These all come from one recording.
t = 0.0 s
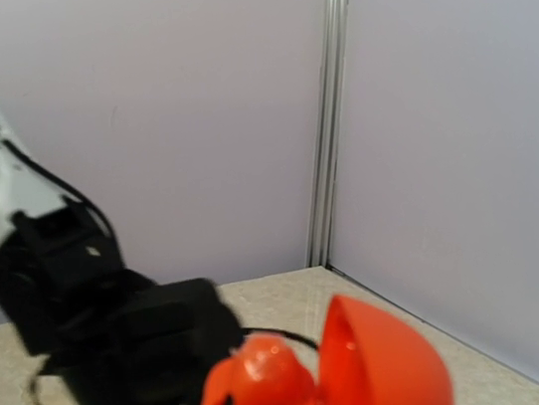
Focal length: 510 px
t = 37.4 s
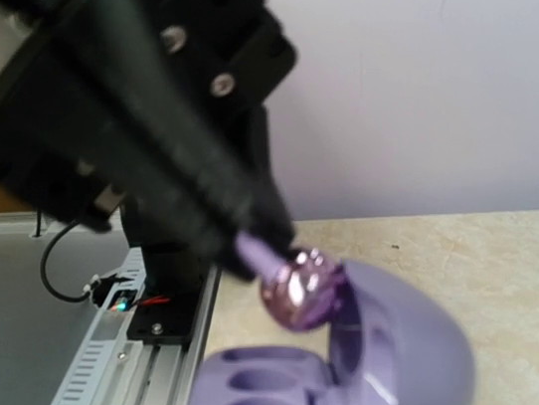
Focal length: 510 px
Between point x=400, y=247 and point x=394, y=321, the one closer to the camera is point x=394, y=321.
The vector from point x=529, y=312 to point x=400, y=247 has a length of 19.2 cm.
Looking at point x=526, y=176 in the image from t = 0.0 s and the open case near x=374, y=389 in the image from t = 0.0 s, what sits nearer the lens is the open case near x=374, y=389 in the image from t = 0.0 s.
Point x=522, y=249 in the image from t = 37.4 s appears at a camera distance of 63.0 cm.
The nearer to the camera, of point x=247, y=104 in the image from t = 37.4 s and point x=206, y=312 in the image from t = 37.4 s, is point x=247, y=104 in the image from t = 37.4 s.
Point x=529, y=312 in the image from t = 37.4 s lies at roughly 51.1 cm from the camera.
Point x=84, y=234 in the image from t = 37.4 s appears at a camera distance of 74.5 cm.
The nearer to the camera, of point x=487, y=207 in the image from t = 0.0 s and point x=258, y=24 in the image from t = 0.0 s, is point x=487, y=207 in the image from t = 0.0 s.
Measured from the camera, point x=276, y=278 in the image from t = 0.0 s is 92.5 cm away.
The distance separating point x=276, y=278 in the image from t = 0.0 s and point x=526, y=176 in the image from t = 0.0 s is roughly 46.9 cm.
